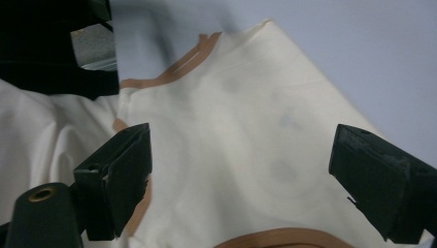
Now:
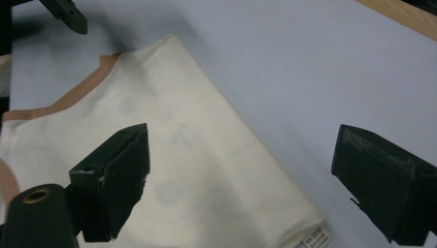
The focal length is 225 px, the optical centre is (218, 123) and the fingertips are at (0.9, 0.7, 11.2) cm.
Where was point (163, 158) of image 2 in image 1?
[274, 138]
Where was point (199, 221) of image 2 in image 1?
[316, 202]
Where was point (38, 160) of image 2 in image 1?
[157, 126]
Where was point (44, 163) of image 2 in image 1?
[163, 129]
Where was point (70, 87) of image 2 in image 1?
[173, 62]
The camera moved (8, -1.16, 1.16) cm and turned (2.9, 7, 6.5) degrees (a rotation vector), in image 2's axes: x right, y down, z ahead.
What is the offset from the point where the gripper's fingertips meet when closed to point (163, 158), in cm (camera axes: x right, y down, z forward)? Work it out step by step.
In image 1: (274, 138)
Lens distortion: small
With the camera's turn undone = (274, 138) rotated by (-2.9, -7, -6.5) degrees = (248, 144)
Disparity in x = 248 − 163 = 85 px
Pixels from centre = 248 − 218 = 30 px
Depth = (focal length × move right − pixels from centre × move ahead) ÷ disparity = (225 × 8 − 30 × 1.16) ÷ 85 = (1800 − 34.8) ÷ 85 = 1765.2 ÷ 85 = 20.8 cm
Right of the camera = (x − centre x) × depth ÷ focal length = (163 − 218) × 20.8 ÷ 225 = -5.1 cm
Down from the camera = (y − centre y) × depth ÷ focal length = (158 − 123) × 20.8 ÷ 225 = 3.2 cm
Offset = (right, down, depth) − fingertips = (-5.1, 3.2, 20.8) − (0.9, 0.7, 11.2) = (-6.0, 2.5, 9.6) cm
Between the fingers? no
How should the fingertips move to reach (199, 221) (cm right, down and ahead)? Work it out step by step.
In image 1: (316, 202)
Lens distortion: small
With the camera's turn undone = (316, 202) rotated by (-2.9, -7, -6.5) degrees = (295, 201)
Disparity in x = 295 − 199 = 96 px
Pixels from centre = 295 − 218 = 77 px
Depth = (focal length × move right − pixels from centre × move ahead) ÷ disparity = (225 × 8 − 77 × 1.16) ÷ 96 = (1800 − 89.32) ÷ 96 = 1710.68 ÷ 96 = 17.8 cm
Right of the camera = (x − centre x) × depth ÷ focal length = (199 − 218) × 17.8 ÷ 225 = -1.5 cm
Down from the camera = (y − centre y) × depth ÷ focal length = (221 − 123) × 17.8 ÷ 225 = 7.8 cm
Offset = (right, down, depth) − fingertips = (-1.5, 7.8, 17.8) − (0.9, 0.7, 11.2) = (-2.4, 7.1, 6.6) cm
Between the fingers? no
